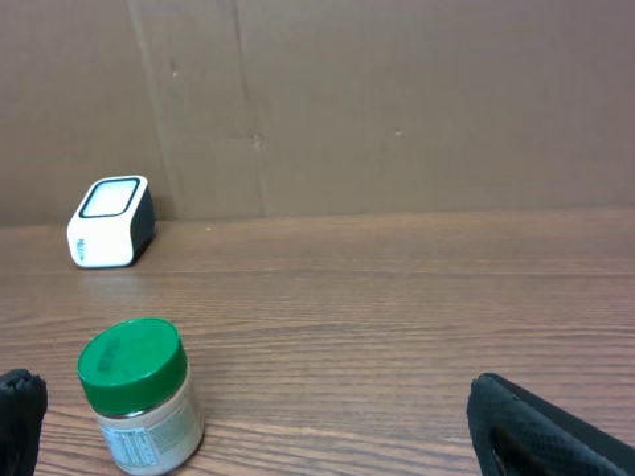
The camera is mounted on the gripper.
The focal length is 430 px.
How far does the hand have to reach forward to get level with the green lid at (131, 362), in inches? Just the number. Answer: 5.3
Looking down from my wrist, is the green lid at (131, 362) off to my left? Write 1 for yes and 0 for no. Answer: 1
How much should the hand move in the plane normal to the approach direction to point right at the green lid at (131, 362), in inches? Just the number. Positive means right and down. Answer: -3.3, 4.3
